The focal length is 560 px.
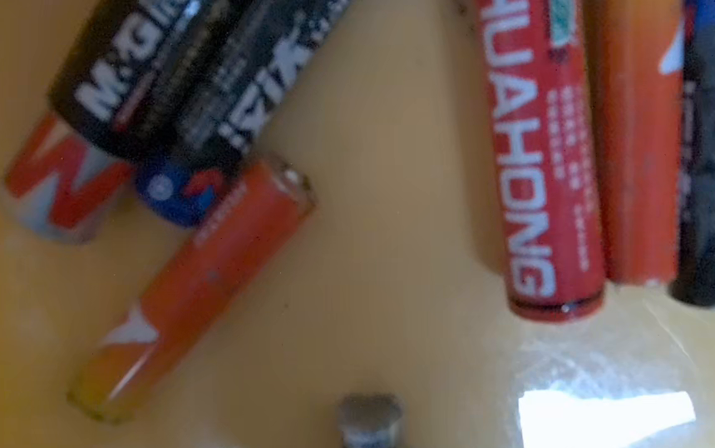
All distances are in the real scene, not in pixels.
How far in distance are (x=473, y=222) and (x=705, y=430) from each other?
50mm

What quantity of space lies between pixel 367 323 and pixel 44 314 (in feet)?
0.156

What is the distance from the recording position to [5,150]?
0.080 meters

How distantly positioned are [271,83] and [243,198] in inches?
0.58

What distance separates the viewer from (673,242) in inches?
2.89

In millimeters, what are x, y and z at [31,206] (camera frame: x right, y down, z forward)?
(-42, -2, 75)

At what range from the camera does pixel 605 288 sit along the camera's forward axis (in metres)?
0.075

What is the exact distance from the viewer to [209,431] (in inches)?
3.58

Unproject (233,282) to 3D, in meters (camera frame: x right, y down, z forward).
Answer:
(-0.017, 0.008, 0.079)

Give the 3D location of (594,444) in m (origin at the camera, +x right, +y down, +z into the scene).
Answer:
(0.038, 0.033, 0.087)

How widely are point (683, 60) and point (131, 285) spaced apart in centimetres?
8.1

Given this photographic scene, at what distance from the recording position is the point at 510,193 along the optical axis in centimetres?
7.2

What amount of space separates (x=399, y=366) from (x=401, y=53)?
0.043m

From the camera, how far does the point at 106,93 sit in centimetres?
7.0

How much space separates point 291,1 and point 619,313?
6.3 centimetres

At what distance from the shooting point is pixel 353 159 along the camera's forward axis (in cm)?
7.8

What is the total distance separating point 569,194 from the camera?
6.9 cm

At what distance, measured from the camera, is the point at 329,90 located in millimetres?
76
